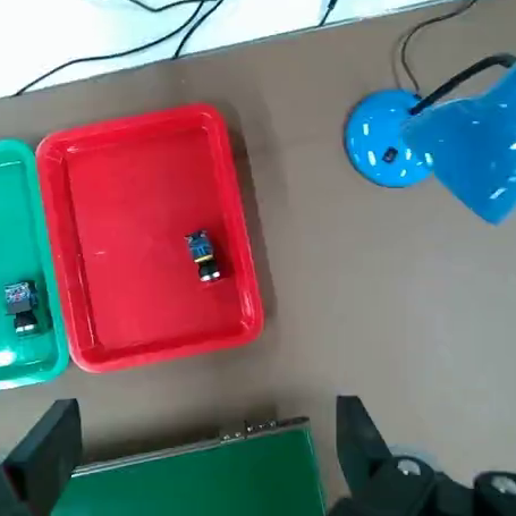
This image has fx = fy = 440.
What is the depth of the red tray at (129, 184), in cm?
59.5
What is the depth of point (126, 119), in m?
0.597
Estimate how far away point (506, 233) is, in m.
0.620
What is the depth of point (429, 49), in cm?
63.3
